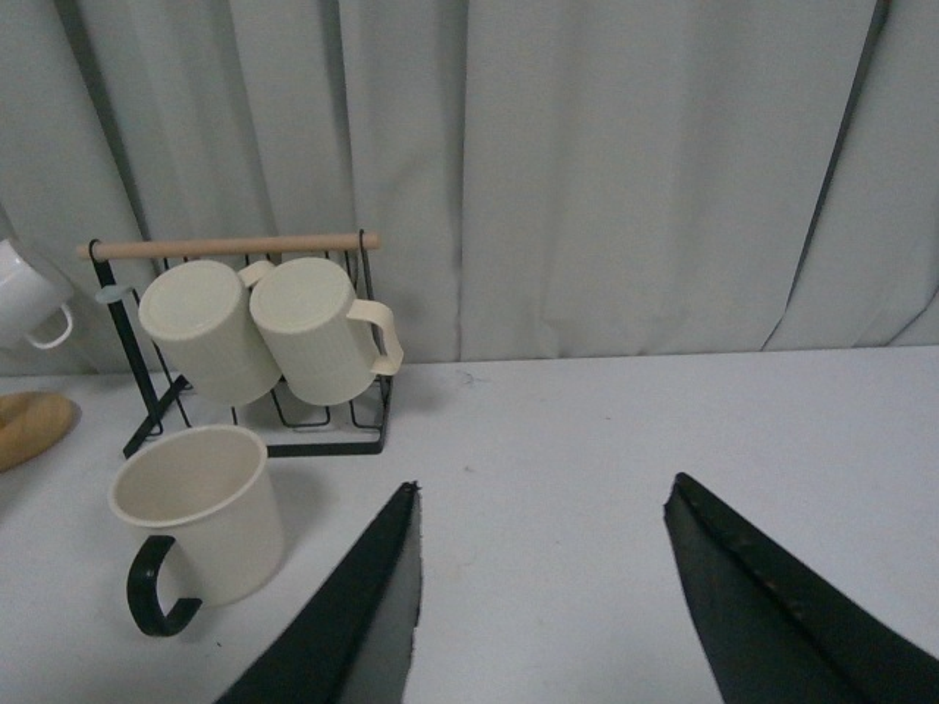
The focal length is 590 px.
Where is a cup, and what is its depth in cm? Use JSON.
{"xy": [194, 495], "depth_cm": 41.6}
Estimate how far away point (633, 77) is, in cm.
45.6
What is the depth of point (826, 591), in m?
0.070
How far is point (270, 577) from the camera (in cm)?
39.8
